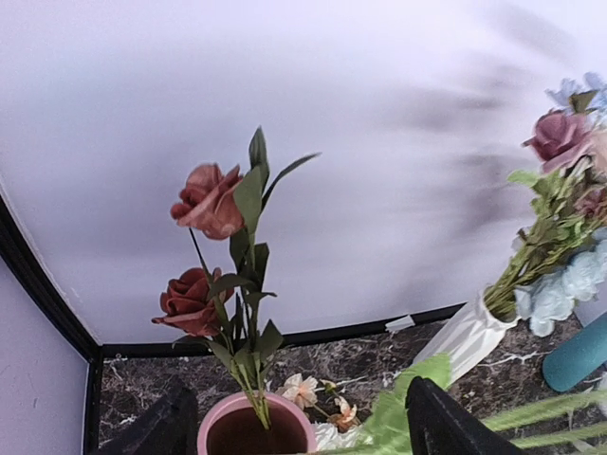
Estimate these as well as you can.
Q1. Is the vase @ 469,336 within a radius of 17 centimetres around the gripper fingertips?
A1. no

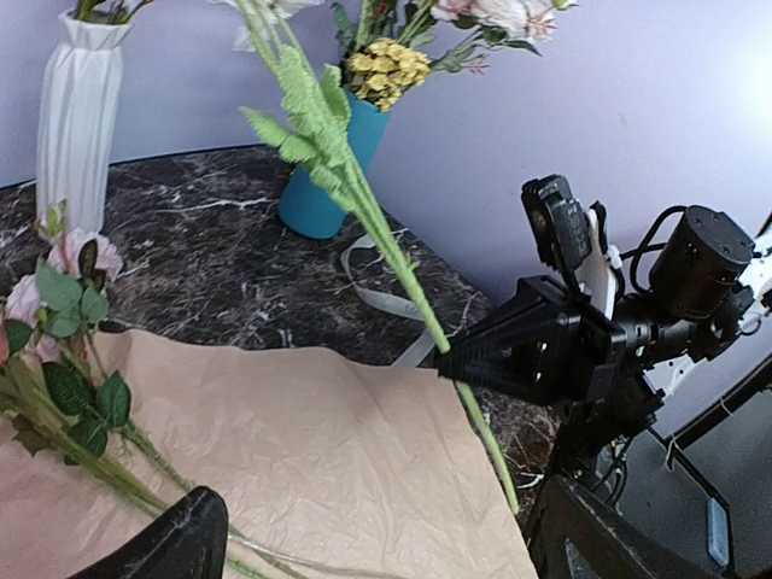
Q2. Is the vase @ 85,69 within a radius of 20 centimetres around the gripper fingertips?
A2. no

